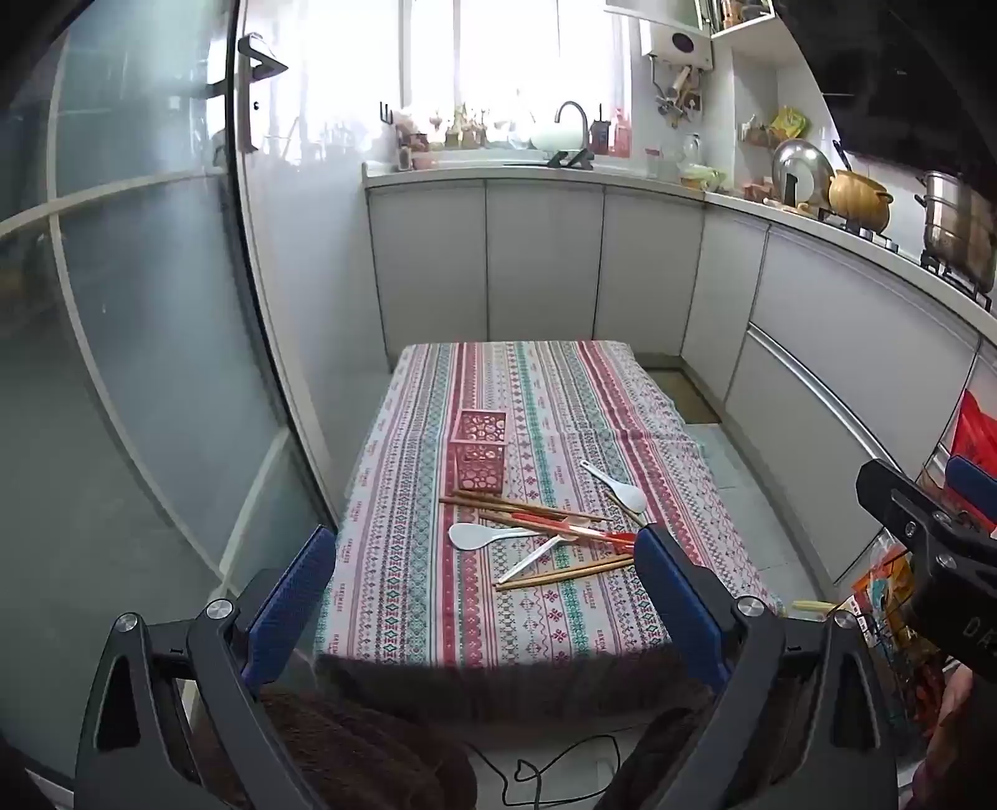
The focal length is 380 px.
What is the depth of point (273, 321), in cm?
43.7
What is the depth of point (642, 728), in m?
0.497
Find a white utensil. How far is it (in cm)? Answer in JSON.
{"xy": [628, 493], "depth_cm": 55.7}
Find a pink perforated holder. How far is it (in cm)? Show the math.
Position in the image: (479, 471)
Edge pixels: (475, 490), (479, 409)
Apparent size = sqrt((479 - 475)^2 + (490 - 409)^2) = 81 px
True size ≈ 12.3 cm
Distance = focal length * true size / apparent size = 380 * 12.3 / 81 = 57.7 cm
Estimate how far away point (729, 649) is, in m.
0.061
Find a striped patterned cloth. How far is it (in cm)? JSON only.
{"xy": [413, 603], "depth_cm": 42.3}
